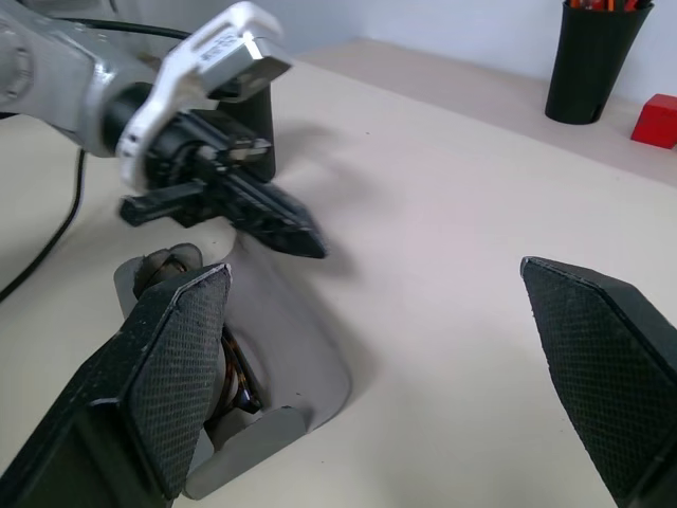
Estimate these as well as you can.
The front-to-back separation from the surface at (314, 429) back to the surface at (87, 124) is 0.05 metres.
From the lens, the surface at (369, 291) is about 0.26 metres away.
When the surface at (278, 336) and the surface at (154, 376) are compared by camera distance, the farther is the surface at (278, 336).
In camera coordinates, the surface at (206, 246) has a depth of 0.31 metres.
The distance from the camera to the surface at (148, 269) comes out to 0.26 metres.
